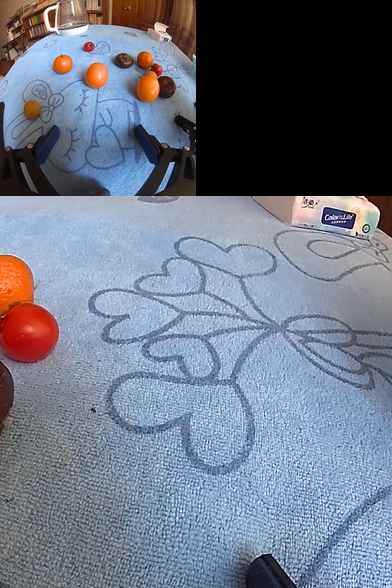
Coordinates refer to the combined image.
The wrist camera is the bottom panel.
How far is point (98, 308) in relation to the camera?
0.20m

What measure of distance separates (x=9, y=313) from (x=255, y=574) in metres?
0.14

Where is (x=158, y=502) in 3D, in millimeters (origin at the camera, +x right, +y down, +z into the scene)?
(-12, 37, 122)

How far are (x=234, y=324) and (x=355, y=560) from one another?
0.435 feet

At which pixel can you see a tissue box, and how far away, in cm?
(317, 201), 35.2 cm

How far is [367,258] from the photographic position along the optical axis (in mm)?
346

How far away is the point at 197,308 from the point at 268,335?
0.04 meters

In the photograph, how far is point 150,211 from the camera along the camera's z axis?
32.1 centimetres

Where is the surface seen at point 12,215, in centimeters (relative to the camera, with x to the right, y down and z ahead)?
(-15.4, -17.2, 28.9)

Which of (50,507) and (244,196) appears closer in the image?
(50,507)

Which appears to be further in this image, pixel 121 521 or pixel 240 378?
pixel 240 378

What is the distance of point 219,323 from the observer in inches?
7.96

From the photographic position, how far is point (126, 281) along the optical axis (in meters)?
0.22

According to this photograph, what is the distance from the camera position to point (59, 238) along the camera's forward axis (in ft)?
0.84

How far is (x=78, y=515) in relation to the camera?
4.40 inches

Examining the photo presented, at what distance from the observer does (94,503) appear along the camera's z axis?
116 millimetres

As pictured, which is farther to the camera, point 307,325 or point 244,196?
point 244,196

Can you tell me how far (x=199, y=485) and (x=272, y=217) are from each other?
0.34 m
